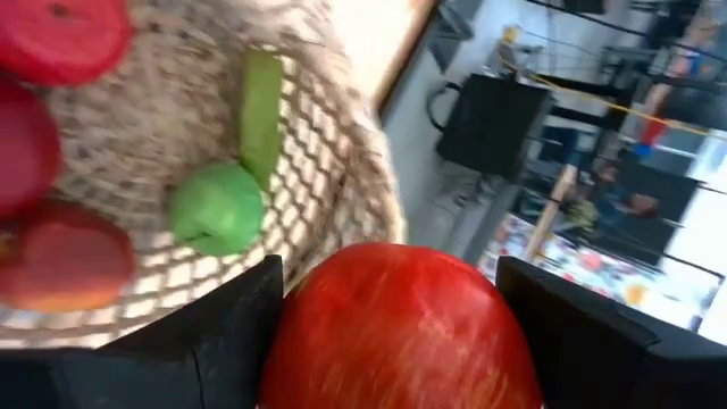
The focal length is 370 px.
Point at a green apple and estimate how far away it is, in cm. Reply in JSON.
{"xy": [216, 208], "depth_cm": 30.4}
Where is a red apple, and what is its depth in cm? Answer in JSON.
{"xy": [66, 250], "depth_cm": 22.9}
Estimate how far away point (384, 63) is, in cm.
50.3
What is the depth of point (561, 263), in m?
3.721
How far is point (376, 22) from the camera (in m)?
0.459
